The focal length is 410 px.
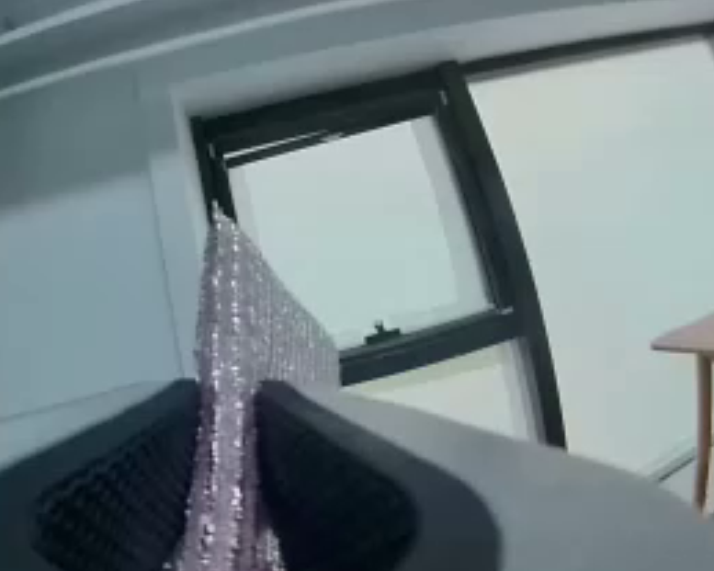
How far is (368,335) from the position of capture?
141.5cm

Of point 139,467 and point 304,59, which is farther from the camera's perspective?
point 304,59

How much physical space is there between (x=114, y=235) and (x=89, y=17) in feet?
2.131

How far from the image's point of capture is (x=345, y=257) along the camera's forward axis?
140.5 cm

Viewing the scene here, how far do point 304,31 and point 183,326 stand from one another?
2.929 feet

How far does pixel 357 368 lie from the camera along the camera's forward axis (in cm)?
135.2

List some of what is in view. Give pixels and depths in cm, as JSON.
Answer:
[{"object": "pinkish glittery scrub cloth", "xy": [235, 348], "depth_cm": 11.4}]

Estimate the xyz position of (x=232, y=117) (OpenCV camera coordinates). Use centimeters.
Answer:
(-40.6, -56.4, 128.0)

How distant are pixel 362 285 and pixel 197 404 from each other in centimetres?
131.3

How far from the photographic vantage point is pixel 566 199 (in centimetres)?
151.2

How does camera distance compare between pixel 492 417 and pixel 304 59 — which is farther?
pixel 492 417

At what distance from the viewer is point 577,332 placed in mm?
1498

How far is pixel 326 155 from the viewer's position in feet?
4.549

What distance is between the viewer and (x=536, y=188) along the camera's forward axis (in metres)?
1.492

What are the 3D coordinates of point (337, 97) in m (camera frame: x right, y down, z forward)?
(-0.045, -0.637, 1.343)

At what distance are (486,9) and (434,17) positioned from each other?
0.627ft

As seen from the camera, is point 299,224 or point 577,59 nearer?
point 299,224

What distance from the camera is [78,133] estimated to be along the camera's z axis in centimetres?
93.4
